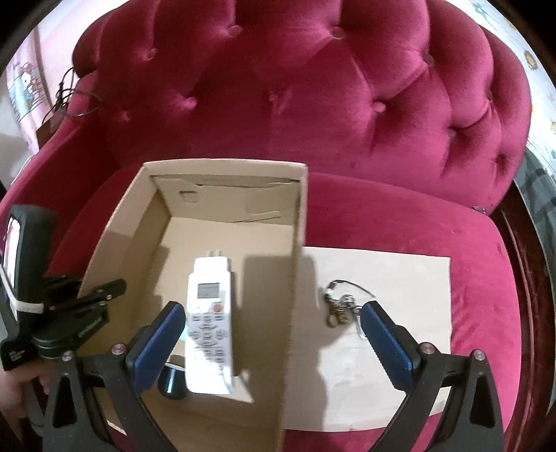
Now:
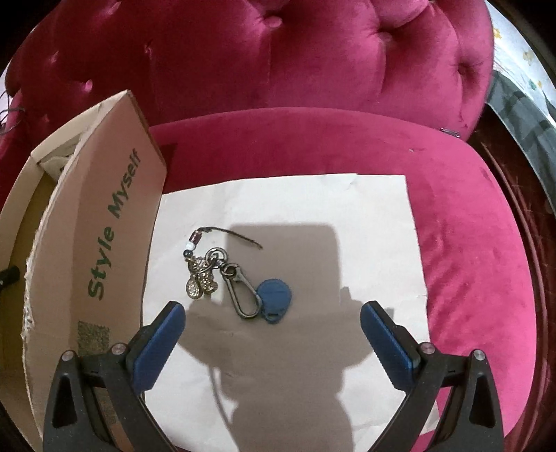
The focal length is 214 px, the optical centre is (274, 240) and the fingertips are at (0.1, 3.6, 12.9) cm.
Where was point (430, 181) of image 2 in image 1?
[463, 258]
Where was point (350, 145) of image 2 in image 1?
[419, 227]
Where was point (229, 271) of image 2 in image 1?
[357, 311]
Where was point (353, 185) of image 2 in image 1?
[422, 262]
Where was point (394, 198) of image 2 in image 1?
[442, 272]
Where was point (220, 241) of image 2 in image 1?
[349, 290]
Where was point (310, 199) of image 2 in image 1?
[399, 269]
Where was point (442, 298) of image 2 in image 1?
[458, 333]
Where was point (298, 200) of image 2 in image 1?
[393, 269]
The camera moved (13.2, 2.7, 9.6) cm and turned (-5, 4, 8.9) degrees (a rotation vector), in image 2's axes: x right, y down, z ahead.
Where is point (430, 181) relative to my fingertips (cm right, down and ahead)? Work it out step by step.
In image 1: (463, 258)
Lens distortion: too large to triangulate
Depth by eye ≈ 20.4 cm
Right of the camera ≈ 19.1 cm
Down from the camera ≈ -7.3 cm
From the fingertips = (right, down, depth) - fingertips = (19.1, -7.3, 20.4) - (0.1, 3.6, 12.9) = (19.0, -10.9, 7.5) cm
Would closing now pinch that exact spot? no
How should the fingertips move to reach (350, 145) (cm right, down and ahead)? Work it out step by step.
In image 1: (419, 227)
Lens distortion: too large to triangulate
Depth by eye ≈ 22.9 cm
Right of the camera ≈ 9.1 cm
Down from the camera ≈ -11.5 cm
From the fingertips = (right, down, depth) - fingertips = (9.1, -11.5, 22.9) - (0.1, 3.6, 12.9) = (9.0, -15.1, 10.0) cm
Would closing now pinch that exact spot? no
